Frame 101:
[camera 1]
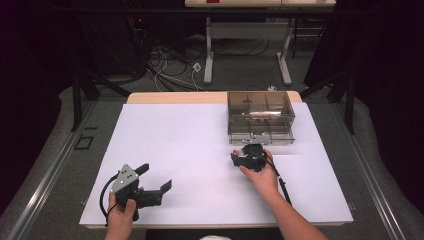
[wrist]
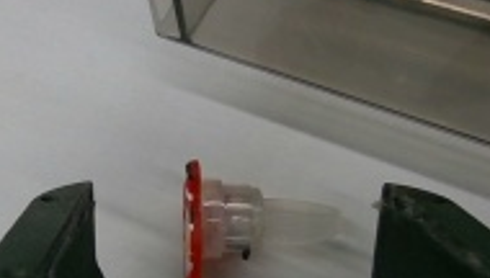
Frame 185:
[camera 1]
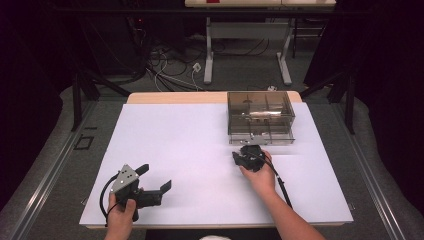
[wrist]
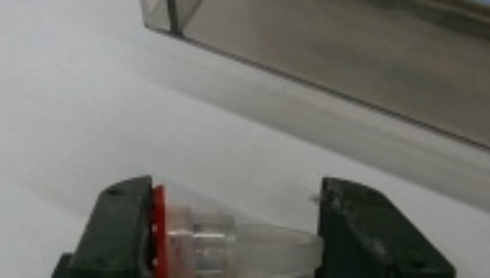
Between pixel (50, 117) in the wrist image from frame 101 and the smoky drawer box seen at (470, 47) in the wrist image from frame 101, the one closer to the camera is the smoky drawer box seen at (470, 47) in the wrist image from frame 101.
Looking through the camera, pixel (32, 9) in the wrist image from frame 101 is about 17.0 cm away.
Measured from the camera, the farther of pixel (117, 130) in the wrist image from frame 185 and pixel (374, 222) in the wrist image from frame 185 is pixel (117, 130) in the wrist image from frame 185.
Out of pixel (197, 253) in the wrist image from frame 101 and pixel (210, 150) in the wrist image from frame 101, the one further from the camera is pixel (210, 150) in the wrist image from frame 101.
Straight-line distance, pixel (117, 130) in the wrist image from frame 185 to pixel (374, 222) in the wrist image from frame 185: 7.6 cm.
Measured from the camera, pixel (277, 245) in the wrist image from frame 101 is 12.3 cm away.
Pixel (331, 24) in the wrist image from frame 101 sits 9.2 cm from the camera.
